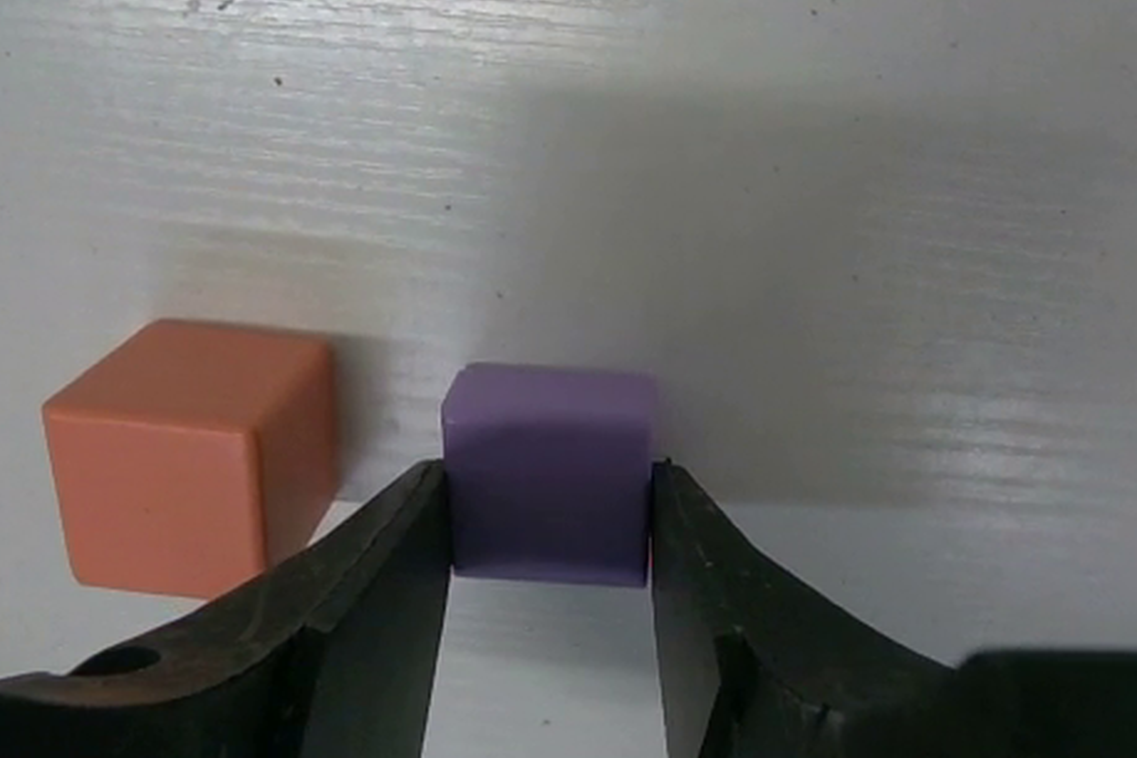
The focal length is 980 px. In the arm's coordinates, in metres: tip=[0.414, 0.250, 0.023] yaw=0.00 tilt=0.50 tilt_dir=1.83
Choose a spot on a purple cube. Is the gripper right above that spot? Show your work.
Purple cube: pixel (548, 469)
Where the gripper would land: (548, 486)
Gap right in the picture ≈ 0.002 m
Gap up in the picture ≈ 0.008 m
Picture right, in the arm's axes = (cos(yaw), sin(yaw)) = (cos(0.00), sin(0.00)) = (1.000, 0.000)
Picture up, in the arm's axes = (-sin(yaw), cos(yaw)) = (0.000, 1.000)
Move = gap right × picture right + gap up × picture up = 0.002 × (1.000, 0.000) + 0.008 × (0.000, 1.000) = (0.002, 0.008) m
New position = tip + move = (0.414, 0.250) + (0.002, 0.008) = (0.416, 0.258) m
Length of the move = √(0.002² + 0.008²) = 0.008 m
Lined up (within 0.02 m)? 0.008 < 0.02, so yes
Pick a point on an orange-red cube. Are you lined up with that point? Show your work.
Orange-red cube: pixel (182, 457)
Where the gripper would land: (548, 486)
Gap right in the picture ≈ -0.043 m
Gap up in the picture ≈ 0.015 m
Picture right, in the arm's axes = (cos(yaw), sin(yaw)) = (cos(0.00), sin(0.00)) = (1.000, 0.000)
Picture up, in the arm's axes = (-sin(yaw), cos(yaw)) = (0.000, 1.000)
Move = gap right × picture right + gap up × picture up = -0.043 × (1.000, 0.000) + 0.015 × (0.000, 1.000) = (-0.043, 0.015) m
New position = tip + move = (0.414, 0.250) + (-0.043, 0.015) = (0.371, 0.265) m
Length of the move = √((-0.043)² + 0.015²) = 0.046 m
Lined up (within 0.02 m)? 0.046 ≥ 0.02, so no
